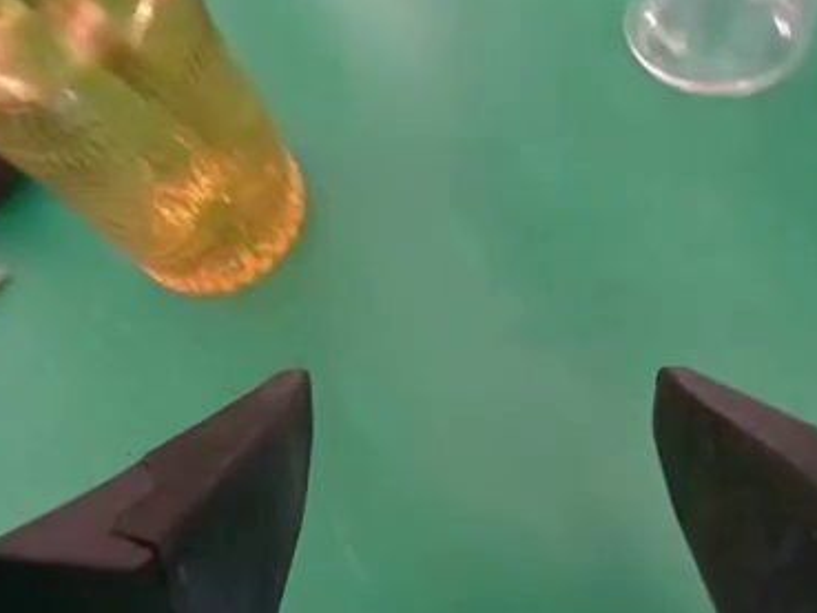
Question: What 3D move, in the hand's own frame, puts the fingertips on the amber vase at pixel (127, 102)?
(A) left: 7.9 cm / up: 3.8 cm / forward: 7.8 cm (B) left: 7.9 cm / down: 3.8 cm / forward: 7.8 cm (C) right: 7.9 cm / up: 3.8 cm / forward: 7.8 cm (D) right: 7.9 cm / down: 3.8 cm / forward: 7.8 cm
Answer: (A)

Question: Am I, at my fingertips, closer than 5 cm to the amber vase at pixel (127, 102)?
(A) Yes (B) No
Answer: (B)

